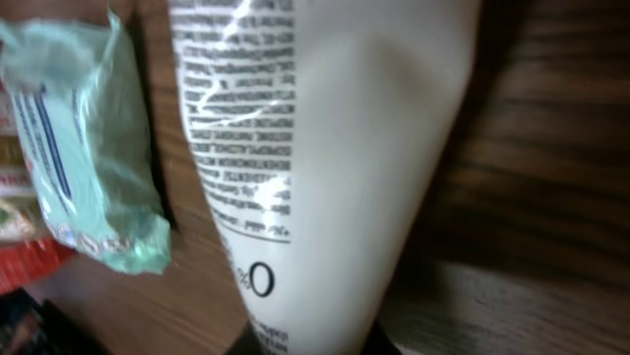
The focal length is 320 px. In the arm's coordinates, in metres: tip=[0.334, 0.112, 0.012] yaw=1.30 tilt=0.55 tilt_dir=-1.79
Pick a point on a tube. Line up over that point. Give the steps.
Tube: at (322, 82)
Spot straight below the gripper: (345, 251)
Gap right in the image: about 0.013 m (as if seen from straight overhead; perspective puts the point's pixel left of the landing spot)
Gap up in the image: about 0.065 m
Image right, in the arm's axes = (cos(yaw), sin(yaw)) = (cos(1.30), sin(1.30)) = (0.267, 0.964)
Image up, in the arm's axes = (-sin(yaw), cos(yaw)) = (-0.964, 0.267)
Move = gap right * image right + gap up * image up = 0.013 * (0.267, 0.964) + 0.065 * (-0.964, 0.267) = (-0.059, 0.030) m
Target = tip + move = (0.334, 0.112) + (-0.059, 0.030) = (0.275, 0.142) m
Length of the move = sqrt((-0.059)^2 + 0.030^2) = 0.066 m
Lined up before the move (within 0.02 m)? 0.066 >= 0.02, so no
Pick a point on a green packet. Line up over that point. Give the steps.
Green packet: at (69, 74)
Spot straight below the gripper: (345, 251)
Gap right in the image: about -0.111 m
Gap up in the image: about 0.054 m
Image right, in the arm's axes = (cos(yaw), sin(yaw)) = (cos(1.30), sin(1.30)) = (0.267, 0.964)
Image up, in the arm's axes = (-sin(yaw), cos(yaw)) = (-0.964, 0.267)
Move = gap right * image right + gap up * image up = -0.111 * (0.267, 0.964) + 0.054 * (-0.964, 0.267) = (-0.082, -0.093) m
Target = tip + move = (0.334, 0.112) + (-0.082, -0.093) = (0.252, 0.019) m
Length of the move = sqrt((-0.082)^2 + (-0.093)^2) = 0.124 m
Lined up before the move (within 0.02 m)? 0.124 >= 0.02, so no
